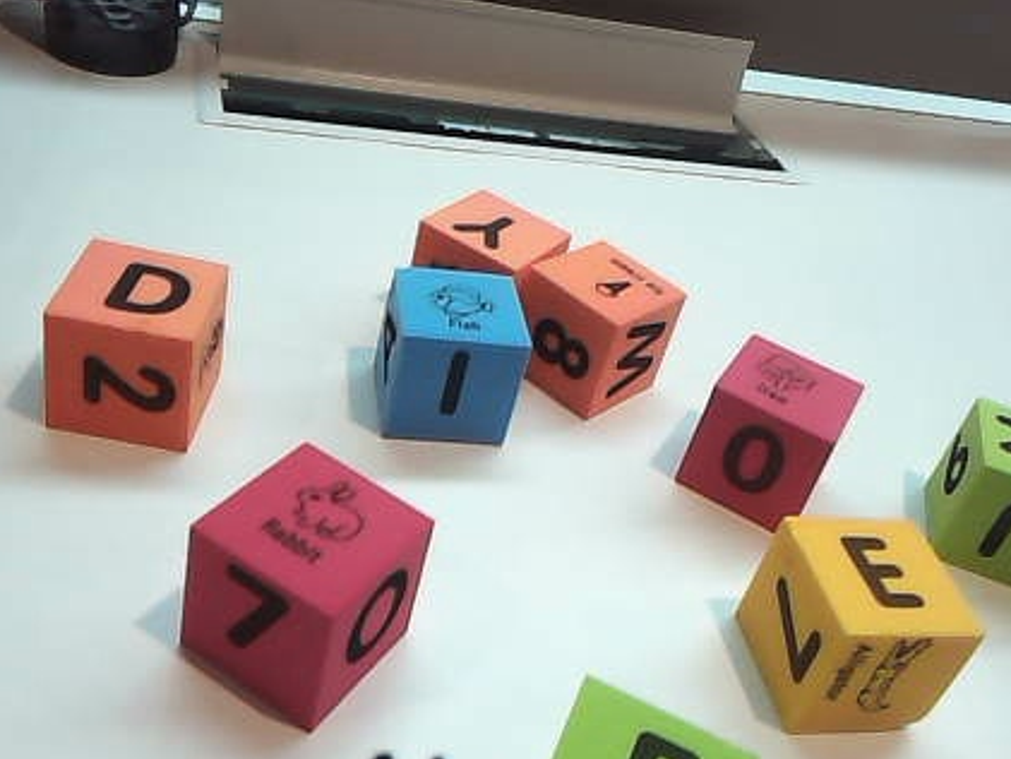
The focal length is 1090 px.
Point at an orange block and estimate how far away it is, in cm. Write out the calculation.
Location: (138, 313)
Opposite edges: (112, 439), (150, 250)
Size in pixels = √((150 - 112)² + (439 - 250)²) = 193 px
Actual size ≈ 7.0 cm
Depth = focal length × actual size / size in pixels = 1090 × 7.0 / 193 = 39.5 cm
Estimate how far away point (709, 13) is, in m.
0.794
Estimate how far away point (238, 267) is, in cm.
50.4
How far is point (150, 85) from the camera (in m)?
0.636
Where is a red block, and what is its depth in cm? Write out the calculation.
Location: (308, 558)
Opposite edges: (232, 680), (364, 477)
Size in pixels = √((364 - 232)² + (680 - 477)²) = 242 px
Actual size ≈ 7.0 cm
Depth = focal length × actual size / size in pixels = 1090 × 7.0 / 242 = 31.5 cm
